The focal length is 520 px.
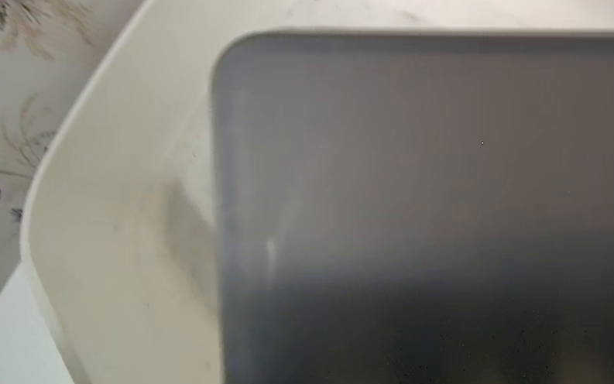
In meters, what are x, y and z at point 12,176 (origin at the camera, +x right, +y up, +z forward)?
(-0.259, 0.021, 0.579)

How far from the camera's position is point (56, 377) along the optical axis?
446 millimetres

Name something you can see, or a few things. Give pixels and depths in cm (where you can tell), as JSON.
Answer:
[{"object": "storage box", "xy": [88, 157], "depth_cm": 40.9}, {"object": "dark pencil case", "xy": [473, 195]}]

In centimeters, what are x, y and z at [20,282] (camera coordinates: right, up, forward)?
(-21.1, -5.9, 49.9)

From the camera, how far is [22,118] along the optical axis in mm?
559

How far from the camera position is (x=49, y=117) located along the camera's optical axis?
22.57 inches

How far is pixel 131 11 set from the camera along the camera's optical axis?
22.39 inches

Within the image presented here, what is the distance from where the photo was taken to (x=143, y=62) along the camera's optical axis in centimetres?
40.6

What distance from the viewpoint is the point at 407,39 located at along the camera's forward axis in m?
0.066

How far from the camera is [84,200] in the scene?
407 millimetres

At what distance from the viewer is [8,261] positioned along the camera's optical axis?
2.003 feet
